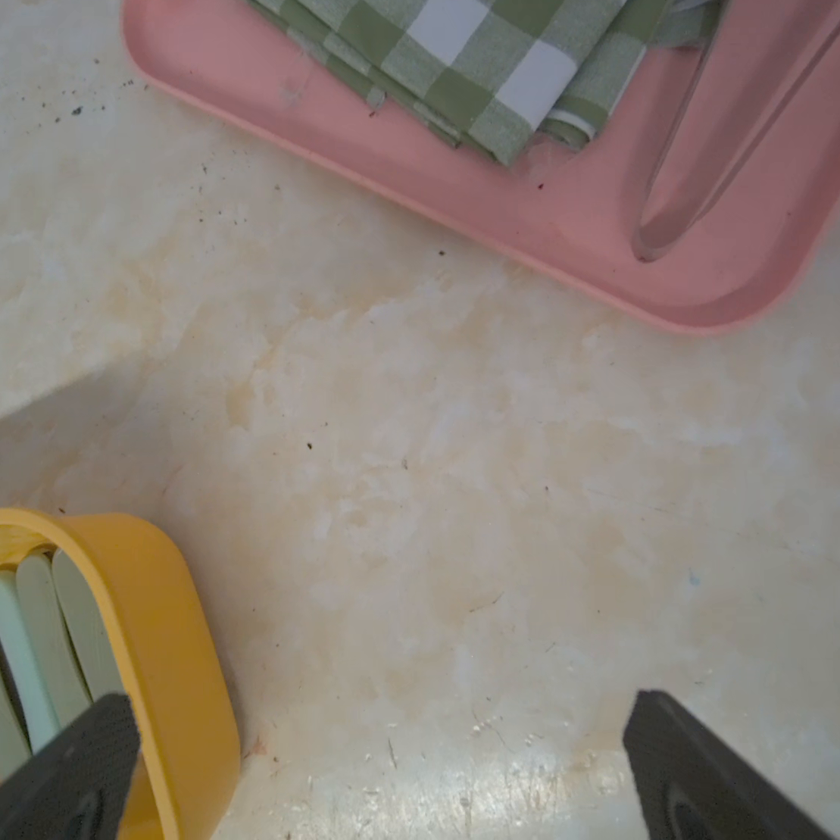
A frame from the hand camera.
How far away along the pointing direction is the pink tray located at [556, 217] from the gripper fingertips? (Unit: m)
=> Around 0.140 m forward.
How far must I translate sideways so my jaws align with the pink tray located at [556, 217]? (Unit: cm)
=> 6.2 cm to the right or so.
